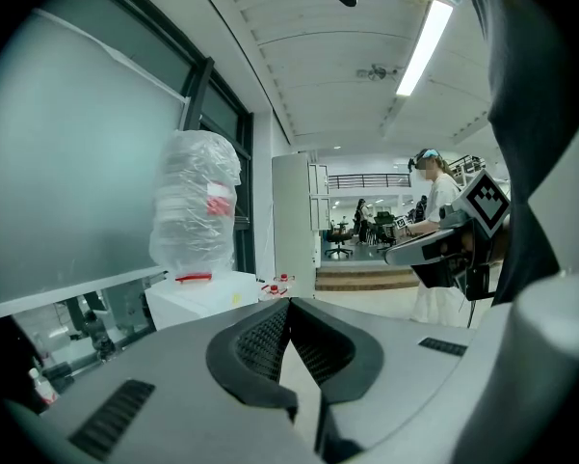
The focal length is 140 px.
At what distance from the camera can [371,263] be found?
2.941 metres

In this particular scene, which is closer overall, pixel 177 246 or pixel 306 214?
pixel 177 246

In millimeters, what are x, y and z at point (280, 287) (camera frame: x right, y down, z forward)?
(-91, 589, 1471)

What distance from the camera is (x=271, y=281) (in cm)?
164.6

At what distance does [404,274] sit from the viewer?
7.792 feet

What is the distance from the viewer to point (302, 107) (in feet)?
6.932

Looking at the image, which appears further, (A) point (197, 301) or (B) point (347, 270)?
(B) point (347, 270)

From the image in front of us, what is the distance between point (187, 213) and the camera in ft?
1.148

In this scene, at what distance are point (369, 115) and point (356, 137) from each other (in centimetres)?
67.0

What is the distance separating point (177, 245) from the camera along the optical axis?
0.345 metres

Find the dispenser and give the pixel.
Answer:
(199, 296)

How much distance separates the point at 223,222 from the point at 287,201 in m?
1.333

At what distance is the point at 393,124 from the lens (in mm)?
2199

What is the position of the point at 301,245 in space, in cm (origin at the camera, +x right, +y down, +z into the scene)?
(13.6, 15.9, 169.1)

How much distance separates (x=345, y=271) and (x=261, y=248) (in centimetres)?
178.2

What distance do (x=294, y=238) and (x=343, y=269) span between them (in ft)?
5.453

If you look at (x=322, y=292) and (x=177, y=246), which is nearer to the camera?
(x=177, y=246)

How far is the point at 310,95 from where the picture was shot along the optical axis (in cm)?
182.7
